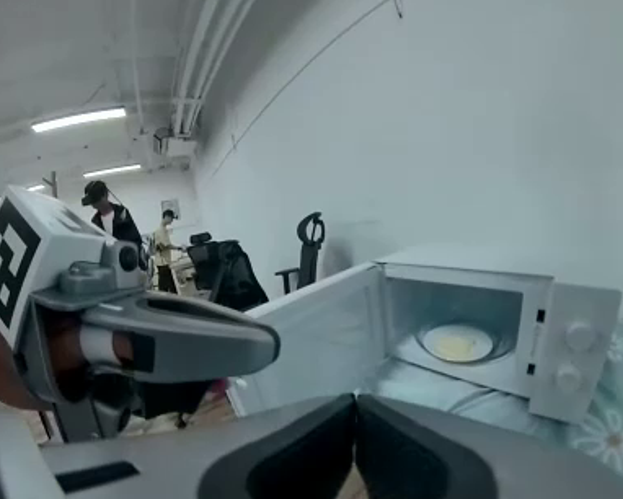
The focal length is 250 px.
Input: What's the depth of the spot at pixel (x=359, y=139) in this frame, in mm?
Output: Approx. 1125 mm.
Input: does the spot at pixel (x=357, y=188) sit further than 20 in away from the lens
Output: Yes.
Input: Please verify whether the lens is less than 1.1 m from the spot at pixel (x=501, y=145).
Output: Yes.
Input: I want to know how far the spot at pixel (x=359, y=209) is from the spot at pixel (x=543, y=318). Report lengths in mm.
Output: Approx. 1012 mm.
